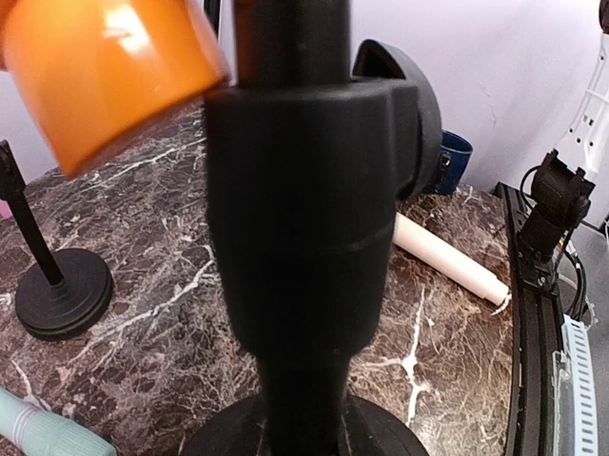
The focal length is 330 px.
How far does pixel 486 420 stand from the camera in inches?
8.51

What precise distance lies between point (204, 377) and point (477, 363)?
0.249m

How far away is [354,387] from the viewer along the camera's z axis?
0.243 meters

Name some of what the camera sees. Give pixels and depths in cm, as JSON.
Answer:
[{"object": "black stand", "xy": [296, 238], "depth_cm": 3.8}]

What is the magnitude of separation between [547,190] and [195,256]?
0.438 meters

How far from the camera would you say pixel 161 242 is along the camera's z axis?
34.6cm

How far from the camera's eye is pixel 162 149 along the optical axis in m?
0.519

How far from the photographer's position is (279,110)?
32 millimetres

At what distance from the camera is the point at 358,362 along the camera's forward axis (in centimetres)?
26.1

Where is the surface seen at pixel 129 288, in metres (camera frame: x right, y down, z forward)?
(-0.165, 0.058, 0.292)

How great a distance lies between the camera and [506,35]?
0.434 m

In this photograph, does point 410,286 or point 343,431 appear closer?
point 343,431

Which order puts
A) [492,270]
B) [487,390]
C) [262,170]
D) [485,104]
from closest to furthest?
[262,170]
[487,390]
[492,270]
[485,104]

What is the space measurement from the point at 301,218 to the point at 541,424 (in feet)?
1.127

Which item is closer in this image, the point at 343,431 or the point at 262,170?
the point at 262,170

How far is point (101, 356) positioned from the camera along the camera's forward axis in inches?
9.02

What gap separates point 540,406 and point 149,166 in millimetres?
593

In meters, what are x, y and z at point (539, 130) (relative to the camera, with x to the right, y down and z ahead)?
(0.475, -0.194, 0.497)
